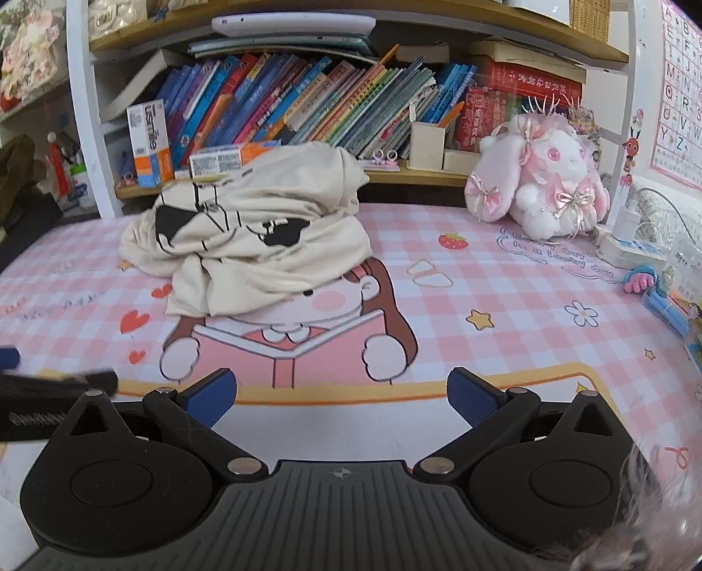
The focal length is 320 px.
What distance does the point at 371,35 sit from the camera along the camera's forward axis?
0.440 m

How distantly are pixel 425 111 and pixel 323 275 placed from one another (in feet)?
1.185

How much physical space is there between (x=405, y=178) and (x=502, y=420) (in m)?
0.452

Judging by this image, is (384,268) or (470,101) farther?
(470,101)

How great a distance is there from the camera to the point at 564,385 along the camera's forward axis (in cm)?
20.6

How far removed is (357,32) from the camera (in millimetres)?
336

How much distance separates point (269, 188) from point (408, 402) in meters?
0.229

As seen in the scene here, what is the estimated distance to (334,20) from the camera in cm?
30.7

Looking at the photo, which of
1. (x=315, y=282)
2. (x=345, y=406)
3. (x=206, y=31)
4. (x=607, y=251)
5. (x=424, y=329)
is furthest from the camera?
(x=206, y=31)

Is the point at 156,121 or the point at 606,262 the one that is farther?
the point at 156,121

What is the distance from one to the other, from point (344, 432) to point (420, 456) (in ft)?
0.163

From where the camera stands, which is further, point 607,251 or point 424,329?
point 607,251

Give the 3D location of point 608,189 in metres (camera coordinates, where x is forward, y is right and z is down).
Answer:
(0.430, 0.500, -0.190)

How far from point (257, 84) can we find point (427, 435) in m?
0.531

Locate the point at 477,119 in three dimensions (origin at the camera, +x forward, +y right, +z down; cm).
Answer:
(45.0, 22.8, -28.3)

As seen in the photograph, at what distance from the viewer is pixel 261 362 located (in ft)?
0.780

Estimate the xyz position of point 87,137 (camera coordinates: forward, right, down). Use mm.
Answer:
(392, -431, -267)

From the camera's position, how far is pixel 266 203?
0.997ft

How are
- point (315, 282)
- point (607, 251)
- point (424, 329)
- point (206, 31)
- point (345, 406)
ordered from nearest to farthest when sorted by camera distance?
point (345, 406), point (424, 329), point (315, 282), point (607, 251), point (206, 31)

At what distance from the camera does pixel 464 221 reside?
0.428 meters

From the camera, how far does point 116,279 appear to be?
329 millimetres

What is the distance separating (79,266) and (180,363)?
289 millimetres

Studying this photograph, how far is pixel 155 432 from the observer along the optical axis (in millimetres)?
75
